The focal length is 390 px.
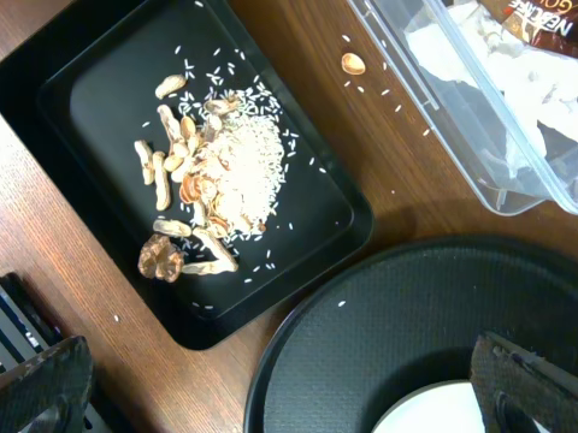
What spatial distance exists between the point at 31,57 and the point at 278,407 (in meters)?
0.36

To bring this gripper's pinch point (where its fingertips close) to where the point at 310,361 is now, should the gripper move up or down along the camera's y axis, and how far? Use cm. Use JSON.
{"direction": "down", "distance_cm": 9.5}

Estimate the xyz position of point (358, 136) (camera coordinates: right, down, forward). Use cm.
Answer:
(5.7, -6.7, 32.7)

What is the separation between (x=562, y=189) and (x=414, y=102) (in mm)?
137

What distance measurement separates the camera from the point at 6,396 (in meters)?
0.07

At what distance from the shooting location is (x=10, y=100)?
30.4cm

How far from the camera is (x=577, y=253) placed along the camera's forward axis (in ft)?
1.09

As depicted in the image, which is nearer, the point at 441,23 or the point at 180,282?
the point at 441,23

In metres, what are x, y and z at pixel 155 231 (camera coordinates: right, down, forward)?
(-0.115, 0.013, 0.336)

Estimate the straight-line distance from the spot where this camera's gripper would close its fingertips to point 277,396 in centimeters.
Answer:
28.7

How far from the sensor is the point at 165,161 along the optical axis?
326 mm

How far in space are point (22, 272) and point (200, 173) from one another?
0.616 feet

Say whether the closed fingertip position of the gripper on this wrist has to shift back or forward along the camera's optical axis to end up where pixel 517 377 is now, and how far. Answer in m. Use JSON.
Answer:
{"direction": "back", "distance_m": 0.017}

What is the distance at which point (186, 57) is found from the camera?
32.1cm

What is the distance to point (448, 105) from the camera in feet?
1.03

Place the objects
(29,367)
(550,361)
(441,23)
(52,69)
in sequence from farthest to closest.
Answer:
(550,361)
(52,69)
(441,23)
(29,367)

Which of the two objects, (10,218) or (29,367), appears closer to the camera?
(29,367)

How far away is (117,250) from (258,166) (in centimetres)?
13.5

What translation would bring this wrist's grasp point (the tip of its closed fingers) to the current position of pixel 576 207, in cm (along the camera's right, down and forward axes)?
(16.4, -3.9, 12.5)

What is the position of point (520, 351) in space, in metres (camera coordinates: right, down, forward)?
(0.048, 0.028, 0.080)

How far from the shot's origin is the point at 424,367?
34.5cm

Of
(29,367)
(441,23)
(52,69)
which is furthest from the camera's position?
(52,69)

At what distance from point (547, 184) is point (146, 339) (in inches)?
13.04

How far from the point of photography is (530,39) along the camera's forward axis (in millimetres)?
276

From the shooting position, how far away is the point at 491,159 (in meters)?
0.32

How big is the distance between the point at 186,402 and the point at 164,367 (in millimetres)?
38

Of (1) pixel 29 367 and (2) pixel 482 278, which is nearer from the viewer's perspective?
(1) pixel 29 367
